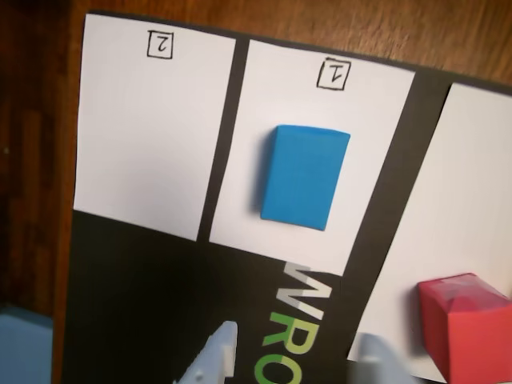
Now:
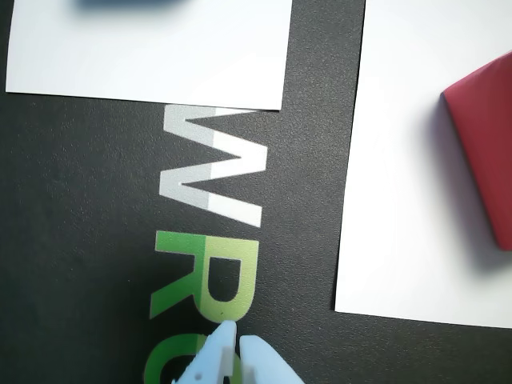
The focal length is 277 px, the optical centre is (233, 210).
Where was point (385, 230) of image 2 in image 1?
out of view
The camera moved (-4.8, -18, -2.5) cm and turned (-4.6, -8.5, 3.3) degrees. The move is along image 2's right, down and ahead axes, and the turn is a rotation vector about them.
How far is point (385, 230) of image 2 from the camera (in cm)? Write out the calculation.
Same point in image 1: out of view, so can't triangulate
Depth by eye ≈ 11.8 cm
